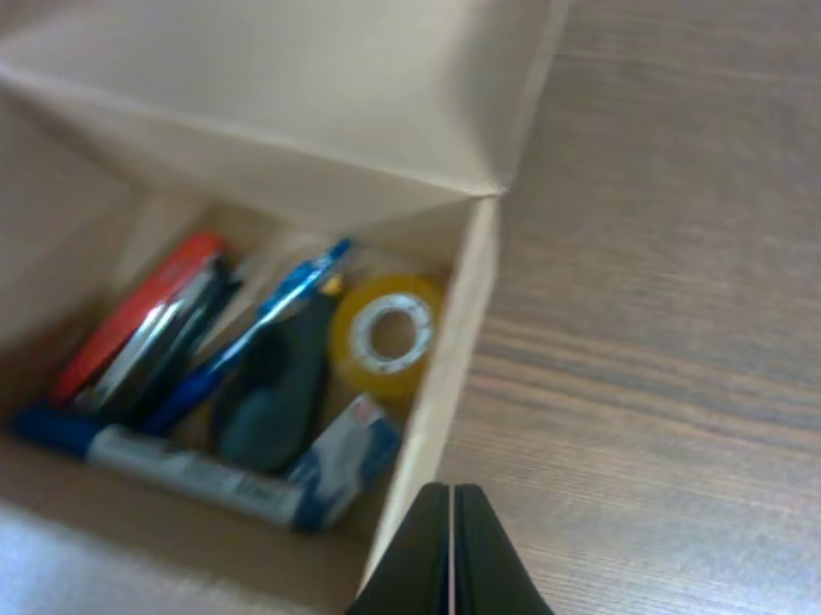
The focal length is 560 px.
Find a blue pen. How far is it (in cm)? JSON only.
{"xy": [312, 274], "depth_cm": 26.3}
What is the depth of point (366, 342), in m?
0.25
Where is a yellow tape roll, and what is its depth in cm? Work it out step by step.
Pixel: (383, 327)
Endpoints: (360, 388), (406, 275)
Apparent size = √((406 - 360)² + (388 - 275)²) = 122 px
Actual size ≈ 5.4 cm
Distance from the camera = focal length · actual size / apparent size = 560 · 5.4 / 122 = 24.8 cm
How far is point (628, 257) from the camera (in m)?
0.27
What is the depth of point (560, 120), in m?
0.28
